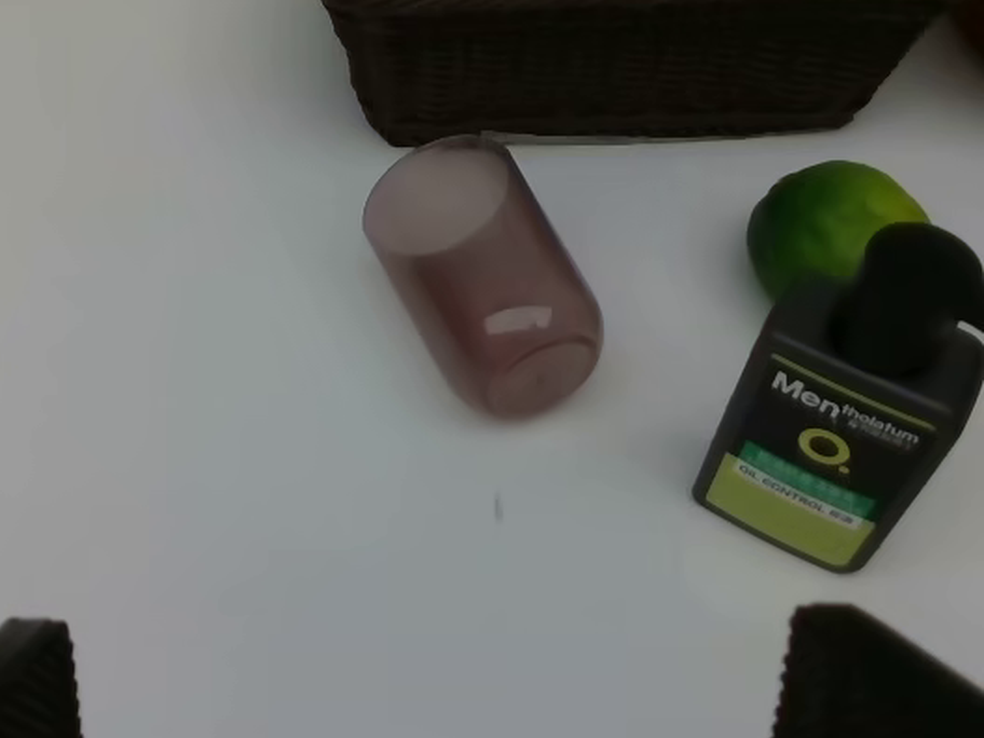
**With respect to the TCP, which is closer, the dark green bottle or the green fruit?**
dark green bottle

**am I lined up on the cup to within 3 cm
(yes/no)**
No

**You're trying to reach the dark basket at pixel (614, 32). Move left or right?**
right

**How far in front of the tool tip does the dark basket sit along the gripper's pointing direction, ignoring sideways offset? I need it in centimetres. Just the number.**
39

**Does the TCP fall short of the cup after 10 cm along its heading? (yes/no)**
Yes

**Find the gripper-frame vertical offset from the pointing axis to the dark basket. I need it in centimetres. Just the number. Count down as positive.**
-2

